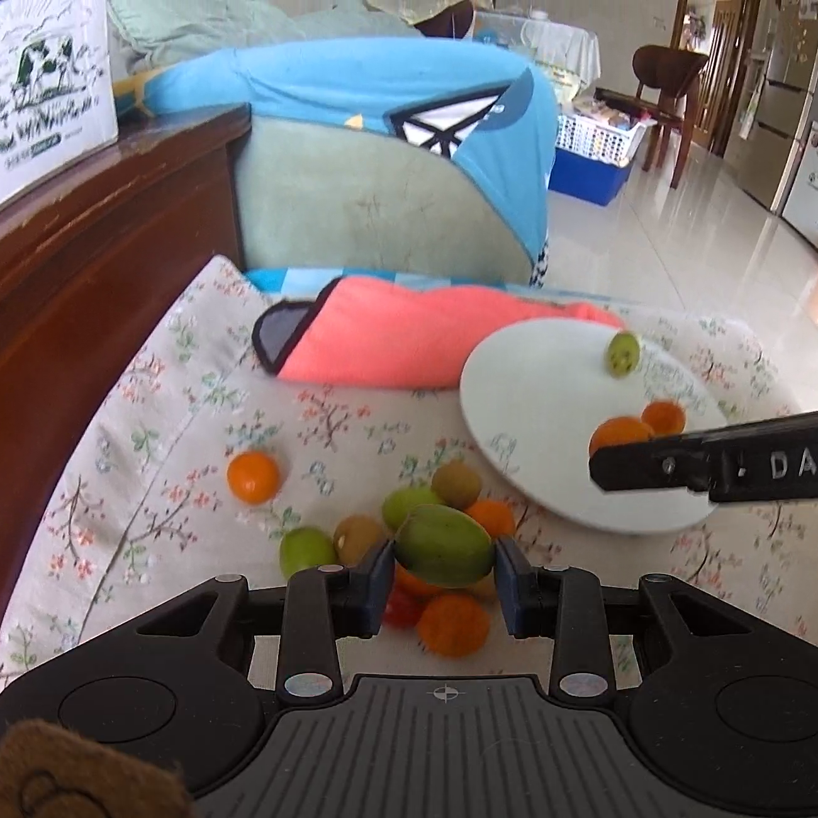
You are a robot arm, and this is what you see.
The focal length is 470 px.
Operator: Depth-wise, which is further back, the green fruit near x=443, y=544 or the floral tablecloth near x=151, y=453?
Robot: The floral tablecloth
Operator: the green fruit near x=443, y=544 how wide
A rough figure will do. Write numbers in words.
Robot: Three centimetres
